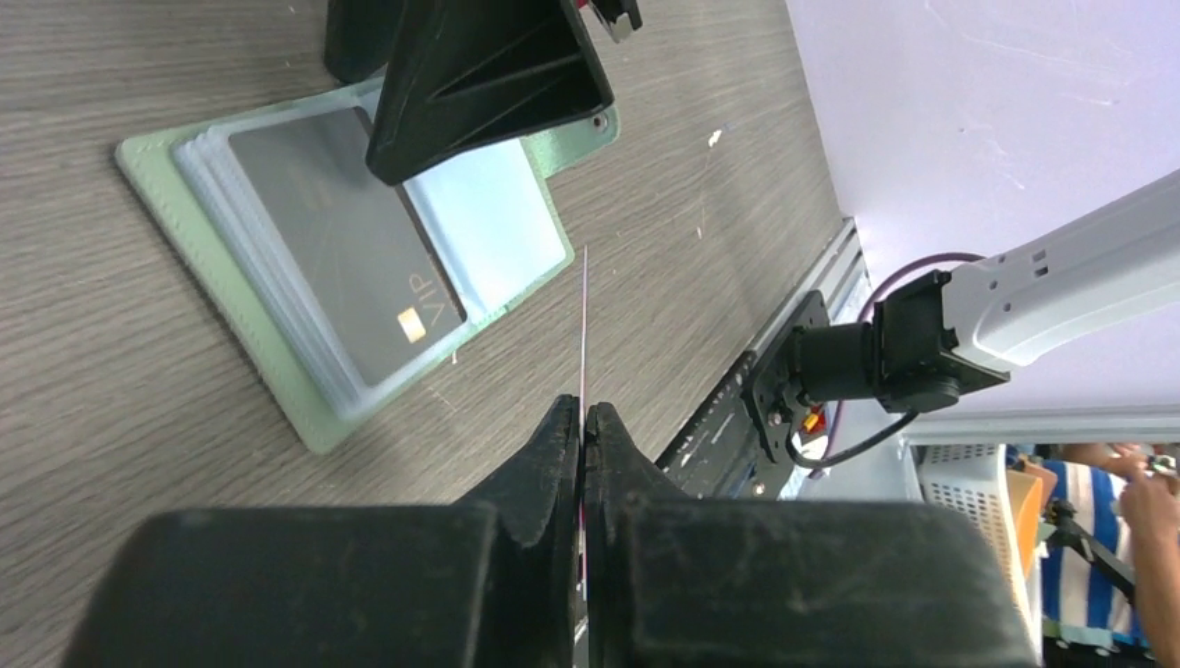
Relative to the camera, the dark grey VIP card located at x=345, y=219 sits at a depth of 19.8 cm.
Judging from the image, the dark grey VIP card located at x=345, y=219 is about 8.4 cm long.
